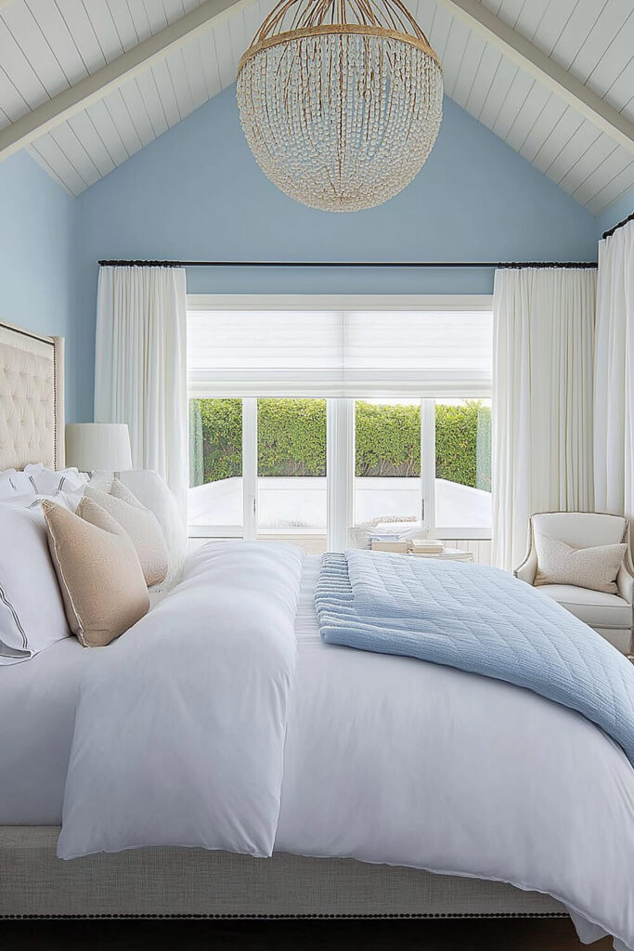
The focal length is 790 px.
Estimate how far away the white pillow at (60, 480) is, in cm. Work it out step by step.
Opposite edges: (28, 478), (88, 478)
Real size ≈ 21.7 cm
Size in the image = 88 - 28 = 60 px
Depth = focal length * real size / size in the image = 790 * 21.7 / 60 = 285.7 cm
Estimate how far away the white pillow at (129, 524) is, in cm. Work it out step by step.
Opposite edges: (87, 485), (169, 571)
Real size ≈ 40.5 cm
Size in the image = sqrt((169 - 87)^2 + (571 - 485)^2) = 119 px
Depth = focal length * real size / size in the image = 790 * 40.5 / 119 = 268.9 cm
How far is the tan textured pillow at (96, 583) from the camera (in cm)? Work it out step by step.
Opposite edges: (54, 503), (91, 648)
Real size ≈ 38.0 cm
Size in the image = sqrt((91 - 54)^2 + (648 - 503)^2) = 150 px
Depth = focal length * real size / size in the image = 790 * 38.0 / 150 = 200.1 cm
